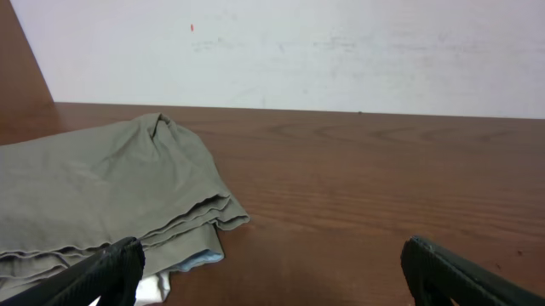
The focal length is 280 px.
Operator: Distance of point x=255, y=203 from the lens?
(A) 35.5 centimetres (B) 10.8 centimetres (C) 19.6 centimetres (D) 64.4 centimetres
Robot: (A) 35.5 centimetres
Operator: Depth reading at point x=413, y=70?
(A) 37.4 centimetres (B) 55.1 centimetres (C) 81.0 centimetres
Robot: (B) 55.1 centimetres
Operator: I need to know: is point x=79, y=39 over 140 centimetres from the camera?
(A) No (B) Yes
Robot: (A) No
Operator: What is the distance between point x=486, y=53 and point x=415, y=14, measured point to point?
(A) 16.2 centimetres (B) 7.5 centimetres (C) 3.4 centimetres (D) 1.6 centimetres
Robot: (A) 16.2 centimetres
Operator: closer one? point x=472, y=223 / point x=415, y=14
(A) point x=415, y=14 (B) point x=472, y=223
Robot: (B) point x=472, y=223
